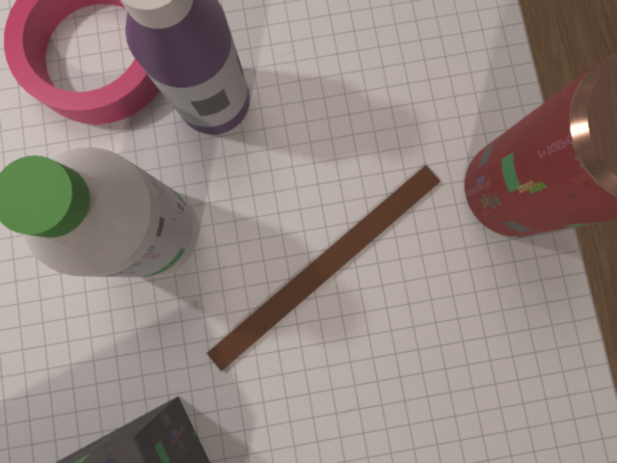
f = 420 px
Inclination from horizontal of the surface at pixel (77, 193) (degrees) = 90
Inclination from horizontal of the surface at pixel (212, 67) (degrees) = 89
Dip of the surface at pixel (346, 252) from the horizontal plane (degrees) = 0
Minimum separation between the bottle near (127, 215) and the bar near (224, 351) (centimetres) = 5.4
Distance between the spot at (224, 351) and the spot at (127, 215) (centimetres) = 12.0
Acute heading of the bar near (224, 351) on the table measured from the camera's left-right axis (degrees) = 41
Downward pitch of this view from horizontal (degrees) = 84
